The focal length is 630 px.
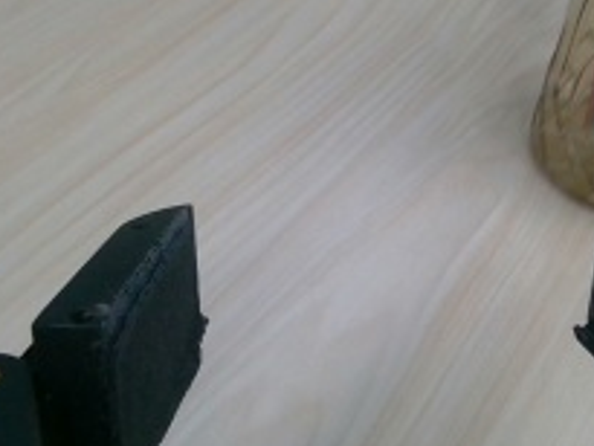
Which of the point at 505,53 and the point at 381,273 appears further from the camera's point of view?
the point at 505,53

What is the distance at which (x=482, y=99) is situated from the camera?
0.285 m

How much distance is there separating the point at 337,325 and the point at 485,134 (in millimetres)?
113

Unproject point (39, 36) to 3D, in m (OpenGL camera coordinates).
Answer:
(-0.127, 0.093, -0.319)

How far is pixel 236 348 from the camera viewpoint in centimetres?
22.0

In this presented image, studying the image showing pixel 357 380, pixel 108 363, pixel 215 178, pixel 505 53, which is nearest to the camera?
pixel 108 363

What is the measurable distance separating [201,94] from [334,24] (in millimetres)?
80

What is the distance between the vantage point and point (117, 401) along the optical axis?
7.3 cm

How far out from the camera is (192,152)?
27.2 cm

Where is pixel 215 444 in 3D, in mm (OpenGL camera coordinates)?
(-25, -70, -202)

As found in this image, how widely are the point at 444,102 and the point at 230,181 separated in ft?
0.343

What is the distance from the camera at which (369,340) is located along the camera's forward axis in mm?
220

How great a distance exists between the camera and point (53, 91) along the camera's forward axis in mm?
296

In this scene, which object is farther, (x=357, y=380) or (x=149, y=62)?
(x=149, y=62)

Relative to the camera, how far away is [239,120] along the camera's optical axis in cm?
28.1

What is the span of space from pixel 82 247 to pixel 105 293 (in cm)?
17.9

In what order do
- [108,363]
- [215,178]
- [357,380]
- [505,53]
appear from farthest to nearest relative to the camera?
[505,53], [215,178], [357,380], [108,363]

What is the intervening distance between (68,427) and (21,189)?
0.691ft

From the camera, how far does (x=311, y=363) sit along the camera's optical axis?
0.216 m

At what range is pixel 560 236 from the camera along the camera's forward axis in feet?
0.791

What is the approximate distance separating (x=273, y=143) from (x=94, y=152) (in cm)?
7.6

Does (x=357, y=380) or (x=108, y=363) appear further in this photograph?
(x=357, y=380)

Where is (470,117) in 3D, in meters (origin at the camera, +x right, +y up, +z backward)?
(0.079, 0.048, -0.279)
